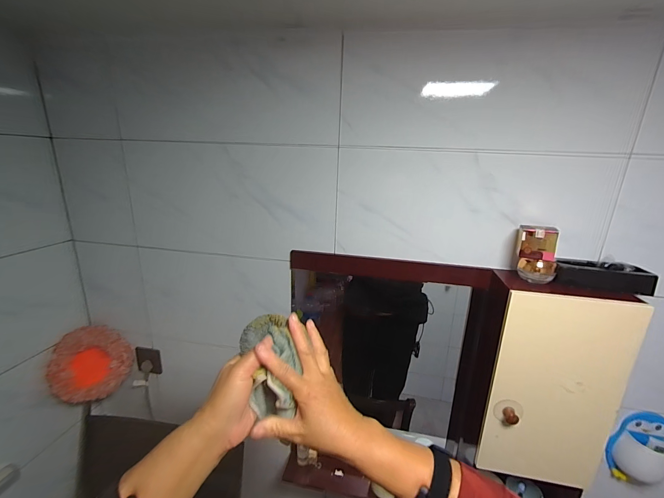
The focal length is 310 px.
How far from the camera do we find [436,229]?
0.76 m

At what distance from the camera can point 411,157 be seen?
729mm

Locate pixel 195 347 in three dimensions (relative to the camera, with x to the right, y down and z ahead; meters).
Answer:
(-0.520, 0.373, 1.172)

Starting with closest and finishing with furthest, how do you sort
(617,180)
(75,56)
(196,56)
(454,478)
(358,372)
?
(454,478)
(617,180)
(196,56)
(75,56)
(358,372)

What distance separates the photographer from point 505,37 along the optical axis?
600mm

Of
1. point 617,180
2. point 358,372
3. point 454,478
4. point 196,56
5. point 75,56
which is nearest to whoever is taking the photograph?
point 454,478

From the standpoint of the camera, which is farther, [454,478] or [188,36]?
[188,36]

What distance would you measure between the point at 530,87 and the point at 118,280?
4.510ft

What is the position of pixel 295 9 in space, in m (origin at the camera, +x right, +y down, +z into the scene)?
(-0.076, -0.506, 0.652)

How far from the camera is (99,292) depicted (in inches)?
45.37

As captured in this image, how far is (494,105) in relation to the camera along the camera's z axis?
0.66 m

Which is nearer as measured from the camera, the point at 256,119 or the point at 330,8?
the point at 330,8

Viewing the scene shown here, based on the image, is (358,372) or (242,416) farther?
(358,372)

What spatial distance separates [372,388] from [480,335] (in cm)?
104.9

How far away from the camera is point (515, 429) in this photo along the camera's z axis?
2.293 ft

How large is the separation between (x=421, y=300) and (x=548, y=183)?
3.136 ft

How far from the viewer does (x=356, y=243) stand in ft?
2.65

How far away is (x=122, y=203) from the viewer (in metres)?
1.10

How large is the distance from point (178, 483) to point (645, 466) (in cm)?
107.0

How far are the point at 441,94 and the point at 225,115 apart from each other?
505 mm

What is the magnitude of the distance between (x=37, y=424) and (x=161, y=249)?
27.25 inches

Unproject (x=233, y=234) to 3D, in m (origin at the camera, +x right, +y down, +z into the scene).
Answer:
(-0.311, -0.044, 0.976)

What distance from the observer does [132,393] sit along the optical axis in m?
1.11
